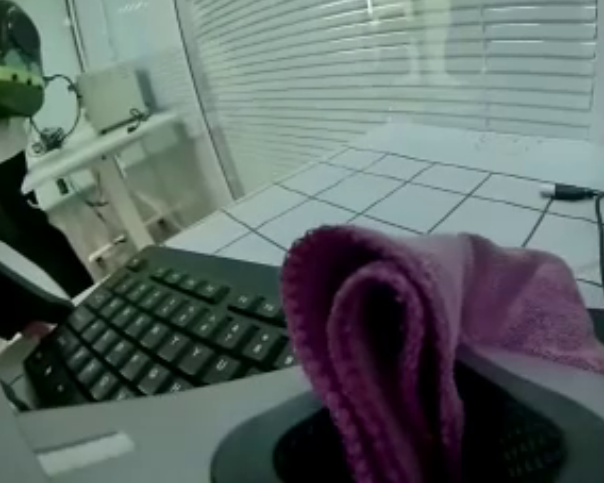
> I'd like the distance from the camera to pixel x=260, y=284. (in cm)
19.4cm.
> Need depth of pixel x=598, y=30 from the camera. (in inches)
7.6in.
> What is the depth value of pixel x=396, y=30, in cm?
41.1cm.
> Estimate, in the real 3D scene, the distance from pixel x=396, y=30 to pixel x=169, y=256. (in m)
0.429m.
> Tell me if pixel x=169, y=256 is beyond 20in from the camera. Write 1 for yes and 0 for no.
0
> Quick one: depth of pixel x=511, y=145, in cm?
30.0cm.
